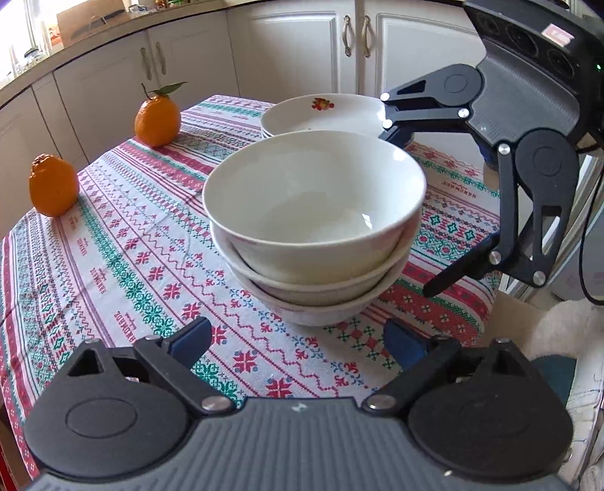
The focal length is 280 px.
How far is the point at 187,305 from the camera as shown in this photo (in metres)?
0.195

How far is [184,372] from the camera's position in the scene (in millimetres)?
71

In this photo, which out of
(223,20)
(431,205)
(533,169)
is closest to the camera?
(533,169)

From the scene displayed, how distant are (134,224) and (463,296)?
31.2 centimetres

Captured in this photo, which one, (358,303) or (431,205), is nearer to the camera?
(358,303)

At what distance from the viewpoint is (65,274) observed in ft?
0.731

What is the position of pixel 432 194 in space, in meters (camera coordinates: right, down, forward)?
(0.136, -0.061, 0.262)

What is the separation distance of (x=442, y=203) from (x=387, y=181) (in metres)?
0.137

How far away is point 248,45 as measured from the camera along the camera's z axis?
36.75 inches

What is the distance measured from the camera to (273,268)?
112mm

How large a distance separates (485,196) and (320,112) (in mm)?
245

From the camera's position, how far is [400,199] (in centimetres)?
13.9

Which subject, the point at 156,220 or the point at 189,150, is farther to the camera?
the point at 189,150

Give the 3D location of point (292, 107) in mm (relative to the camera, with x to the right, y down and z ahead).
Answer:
(-9, -200, 347)

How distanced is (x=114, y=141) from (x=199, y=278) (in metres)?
0.987

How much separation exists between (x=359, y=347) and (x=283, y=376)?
0.165 feet

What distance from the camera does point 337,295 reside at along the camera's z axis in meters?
0.121

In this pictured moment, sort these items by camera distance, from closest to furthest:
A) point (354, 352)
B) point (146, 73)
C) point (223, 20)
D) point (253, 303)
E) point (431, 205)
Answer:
point (354, 352)
point (253, 303)
point (431, 205)
point (146, 73)
point (223, 20)

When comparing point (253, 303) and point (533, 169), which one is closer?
point (533, 169)

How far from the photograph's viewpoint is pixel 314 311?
12.8cm

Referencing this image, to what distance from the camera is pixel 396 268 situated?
0.437 ft

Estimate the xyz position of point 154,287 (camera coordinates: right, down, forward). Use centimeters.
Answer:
(-11.8, 2.7, 20.7)

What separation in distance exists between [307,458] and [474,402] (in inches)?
1.66
